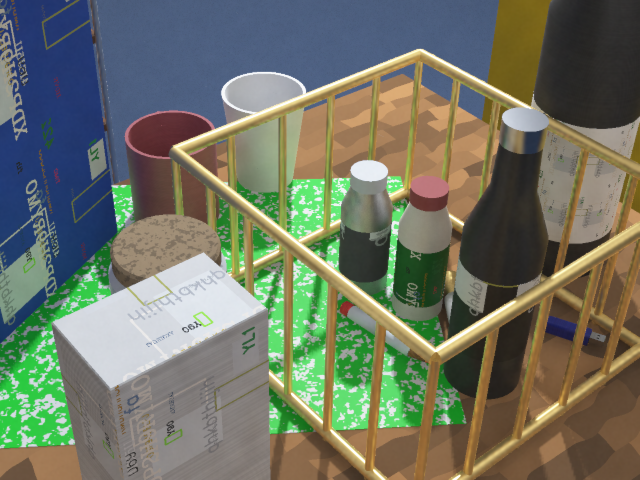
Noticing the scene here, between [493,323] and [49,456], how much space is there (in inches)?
13.16

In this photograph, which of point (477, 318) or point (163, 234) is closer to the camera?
point (163, 234)

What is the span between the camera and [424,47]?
2736mm

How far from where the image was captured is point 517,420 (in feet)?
2.298

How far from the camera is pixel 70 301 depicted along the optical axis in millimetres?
833

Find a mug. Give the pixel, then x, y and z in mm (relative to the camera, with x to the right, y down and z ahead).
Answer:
(157, 170), at (-141, -60, 856)

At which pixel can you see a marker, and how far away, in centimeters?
[370,326], 80.4 centimeters

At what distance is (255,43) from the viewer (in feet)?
8.964

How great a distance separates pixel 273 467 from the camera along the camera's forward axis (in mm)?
701

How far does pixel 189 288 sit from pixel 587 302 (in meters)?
0.277

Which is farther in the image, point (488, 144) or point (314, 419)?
point (488, 144)

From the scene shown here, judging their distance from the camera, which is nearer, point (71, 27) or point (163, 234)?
point (163, 234)

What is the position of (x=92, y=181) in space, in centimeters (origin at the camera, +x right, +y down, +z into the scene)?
(-19.5, -5.0, 84.5)

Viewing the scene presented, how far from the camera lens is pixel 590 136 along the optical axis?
780mm

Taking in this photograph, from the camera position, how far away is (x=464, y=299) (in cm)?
71.1

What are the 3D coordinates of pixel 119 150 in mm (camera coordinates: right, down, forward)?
(-466, -208, 2295)

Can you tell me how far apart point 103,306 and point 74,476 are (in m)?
0.189

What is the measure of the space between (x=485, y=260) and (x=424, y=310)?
14.9 centimetres

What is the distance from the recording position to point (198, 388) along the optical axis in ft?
1.829
